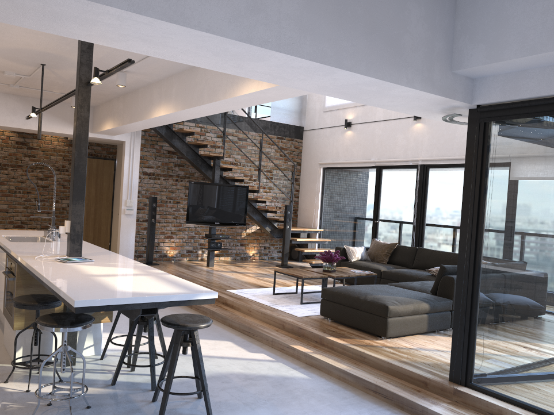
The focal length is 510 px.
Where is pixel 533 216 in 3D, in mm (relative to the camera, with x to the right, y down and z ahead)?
(1716, 64, 3415)

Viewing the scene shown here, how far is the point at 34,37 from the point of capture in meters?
4.84

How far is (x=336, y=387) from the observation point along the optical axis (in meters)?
4.12

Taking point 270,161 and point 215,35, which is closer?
point 215,35

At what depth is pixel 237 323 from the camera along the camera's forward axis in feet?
18.6

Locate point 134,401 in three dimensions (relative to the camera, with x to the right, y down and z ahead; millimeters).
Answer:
(-1000, 1367, 3578)

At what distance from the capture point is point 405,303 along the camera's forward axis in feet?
16.5

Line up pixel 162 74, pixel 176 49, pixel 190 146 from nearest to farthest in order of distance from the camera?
pixel 176 49, pixel 162 74, pixel 190 146

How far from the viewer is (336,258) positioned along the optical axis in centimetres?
684

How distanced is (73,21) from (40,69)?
168 inches

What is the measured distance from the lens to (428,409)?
3.53 meters

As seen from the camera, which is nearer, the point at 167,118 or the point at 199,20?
the point at 199,20

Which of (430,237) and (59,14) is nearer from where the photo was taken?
(59,14)

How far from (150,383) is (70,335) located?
32.3 inches

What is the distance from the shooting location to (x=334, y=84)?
3.30m

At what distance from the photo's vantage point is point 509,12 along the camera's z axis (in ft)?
10.4

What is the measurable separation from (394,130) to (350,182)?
1.47 m

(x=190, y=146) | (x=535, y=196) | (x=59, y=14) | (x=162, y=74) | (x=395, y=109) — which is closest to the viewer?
(x=59, y=14)

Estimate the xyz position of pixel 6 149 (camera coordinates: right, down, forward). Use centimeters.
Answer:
(-506, -108, 955)

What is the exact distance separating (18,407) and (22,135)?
297 inches

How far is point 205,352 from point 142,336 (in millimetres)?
603

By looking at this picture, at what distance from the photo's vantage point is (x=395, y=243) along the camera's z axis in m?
8.31

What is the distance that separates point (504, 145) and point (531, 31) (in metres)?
0.83
